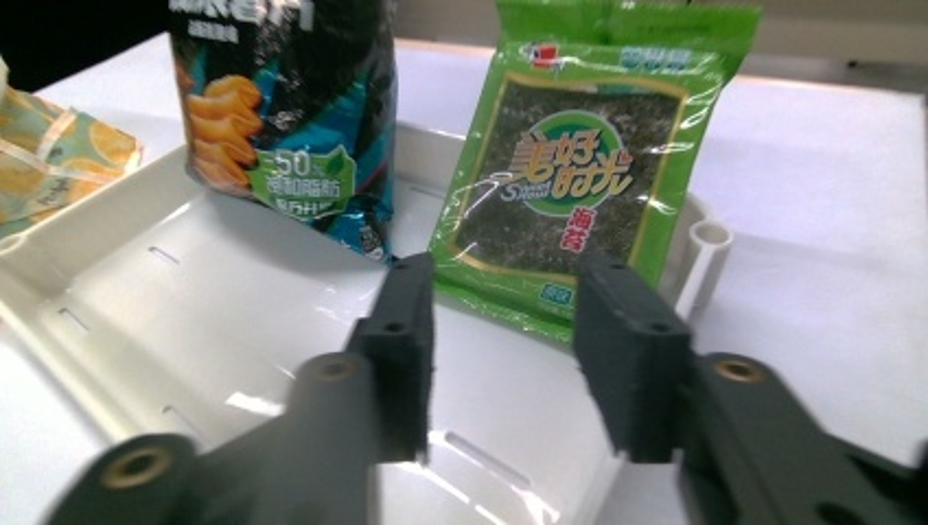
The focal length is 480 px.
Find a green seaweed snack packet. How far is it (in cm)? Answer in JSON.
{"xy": [609, 73], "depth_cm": 21.8}
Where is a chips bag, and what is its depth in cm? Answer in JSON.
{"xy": [285, 66], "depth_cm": 20.9}
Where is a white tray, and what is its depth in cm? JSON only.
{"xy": [176, 294], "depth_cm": 26.0}
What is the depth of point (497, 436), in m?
0.179
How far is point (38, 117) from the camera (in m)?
0.348
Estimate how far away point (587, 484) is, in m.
0.162
